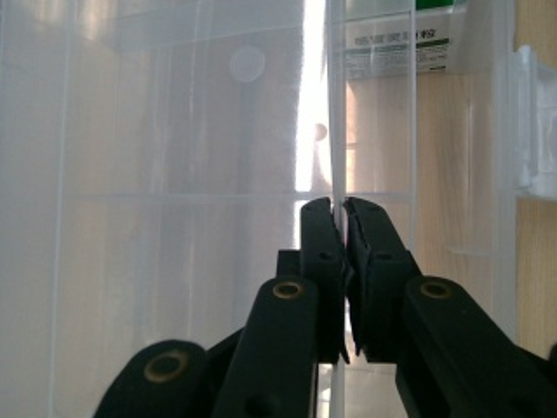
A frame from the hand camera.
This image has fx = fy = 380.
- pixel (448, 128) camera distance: 10.1 inches
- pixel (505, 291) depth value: 6.3 inches
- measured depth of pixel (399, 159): 10.6 inches
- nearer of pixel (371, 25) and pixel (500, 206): pixel (500, 206)
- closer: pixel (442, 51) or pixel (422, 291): pixel (422, 291)
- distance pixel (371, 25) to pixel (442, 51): 2.2 inches
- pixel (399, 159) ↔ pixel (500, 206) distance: 4.4 inches
